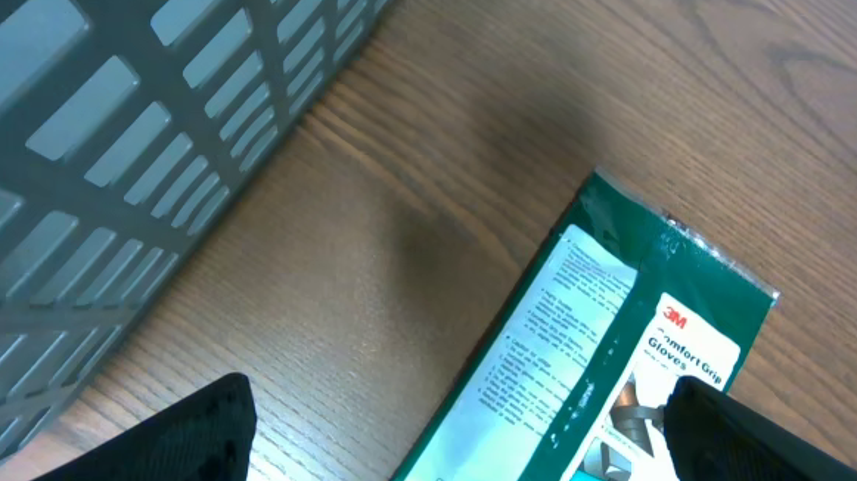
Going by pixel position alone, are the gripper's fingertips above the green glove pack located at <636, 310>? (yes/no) No.
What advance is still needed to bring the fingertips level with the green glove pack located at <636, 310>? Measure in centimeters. 16.1 cm.
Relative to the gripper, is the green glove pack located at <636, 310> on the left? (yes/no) No.
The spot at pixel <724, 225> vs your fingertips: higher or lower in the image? Higher.
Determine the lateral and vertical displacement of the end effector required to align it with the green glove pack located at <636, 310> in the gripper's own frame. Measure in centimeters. Right by 10.5 cm / down by 9.2 cm.
